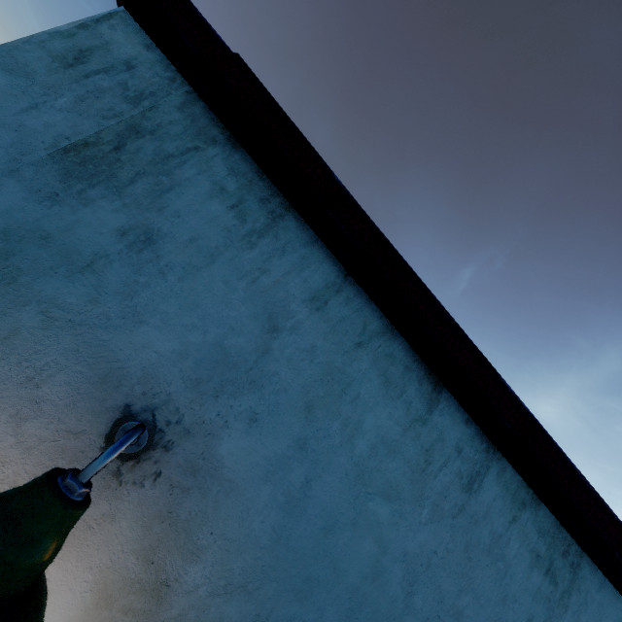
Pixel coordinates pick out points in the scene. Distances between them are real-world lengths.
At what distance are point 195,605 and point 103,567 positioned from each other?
37cm

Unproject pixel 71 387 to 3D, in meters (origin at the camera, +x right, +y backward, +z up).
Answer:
(-0.90, -1.17, -0.29)

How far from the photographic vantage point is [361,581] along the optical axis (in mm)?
1357

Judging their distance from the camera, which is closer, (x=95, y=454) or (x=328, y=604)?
(x=95, y=454)

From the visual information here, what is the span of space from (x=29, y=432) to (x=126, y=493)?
0.40 meters

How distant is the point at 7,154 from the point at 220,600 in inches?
76.5

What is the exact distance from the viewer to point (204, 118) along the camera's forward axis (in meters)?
1.54

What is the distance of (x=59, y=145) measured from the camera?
4.31 feet

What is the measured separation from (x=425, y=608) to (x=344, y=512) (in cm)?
59

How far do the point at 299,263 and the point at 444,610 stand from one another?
1768mm

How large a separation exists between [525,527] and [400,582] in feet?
2.58

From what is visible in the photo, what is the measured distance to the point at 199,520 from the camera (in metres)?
1.22

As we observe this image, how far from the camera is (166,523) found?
3.88ft

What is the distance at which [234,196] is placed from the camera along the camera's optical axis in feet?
4.96

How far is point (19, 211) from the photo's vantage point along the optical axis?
123 cm

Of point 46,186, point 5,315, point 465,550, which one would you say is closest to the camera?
point 5,315

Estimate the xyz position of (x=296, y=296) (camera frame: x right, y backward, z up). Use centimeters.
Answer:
(-7, -151, 7)

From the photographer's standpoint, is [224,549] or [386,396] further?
[386,396]

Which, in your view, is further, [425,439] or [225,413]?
[425,439]

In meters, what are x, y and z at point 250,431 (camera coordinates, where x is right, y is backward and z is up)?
(-0.26, -1.33, -0.51)

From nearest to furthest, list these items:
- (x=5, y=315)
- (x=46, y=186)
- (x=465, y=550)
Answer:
(x=5, y=315)
(x=46, y=186)
(x=465, y=550)

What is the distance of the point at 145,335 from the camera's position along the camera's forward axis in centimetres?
128

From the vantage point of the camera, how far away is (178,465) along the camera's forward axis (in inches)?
48.4
